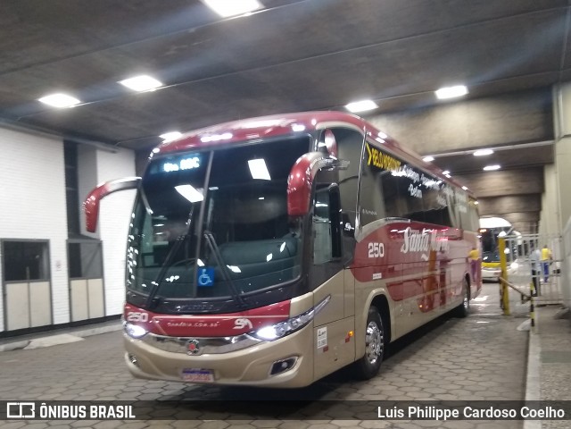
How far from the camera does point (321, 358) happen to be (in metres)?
5.44

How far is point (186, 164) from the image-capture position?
19.9 feet

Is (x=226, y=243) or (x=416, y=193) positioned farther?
(x=416, y=193)

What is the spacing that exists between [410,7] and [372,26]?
78 centimetres

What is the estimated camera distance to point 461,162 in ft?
63.9

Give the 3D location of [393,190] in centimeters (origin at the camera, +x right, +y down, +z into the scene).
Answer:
(166, -37, 784)

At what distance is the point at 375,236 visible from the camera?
697 cm

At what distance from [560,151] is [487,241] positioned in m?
8.73

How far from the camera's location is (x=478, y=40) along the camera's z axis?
9.33 meters

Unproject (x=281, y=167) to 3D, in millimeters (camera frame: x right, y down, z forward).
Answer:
(-44, -519, 5613)

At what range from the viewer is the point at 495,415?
209 inches

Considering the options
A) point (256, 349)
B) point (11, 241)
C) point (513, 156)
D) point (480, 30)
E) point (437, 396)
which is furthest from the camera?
point (513, 156)

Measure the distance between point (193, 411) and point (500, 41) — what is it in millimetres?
8291

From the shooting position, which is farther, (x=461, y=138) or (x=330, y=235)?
(x=461, y=138)

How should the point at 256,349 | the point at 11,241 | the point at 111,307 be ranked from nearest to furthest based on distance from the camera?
the point at 256,349
the point at 11,241
the point at 111,307

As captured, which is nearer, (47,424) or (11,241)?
(47,424)

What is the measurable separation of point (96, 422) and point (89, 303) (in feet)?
33.3

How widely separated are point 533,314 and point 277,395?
649cm

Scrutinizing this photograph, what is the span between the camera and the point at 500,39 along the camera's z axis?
9.35 meters

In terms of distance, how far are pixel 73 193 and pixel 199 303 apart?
12.2 m

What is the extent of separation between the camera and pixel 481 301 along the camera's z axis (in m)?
17.2

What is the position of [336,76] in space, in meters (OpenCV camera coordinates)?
(1.11, -2.97, 10.91)

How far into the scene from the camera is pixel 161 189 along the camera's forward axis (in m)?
6.11
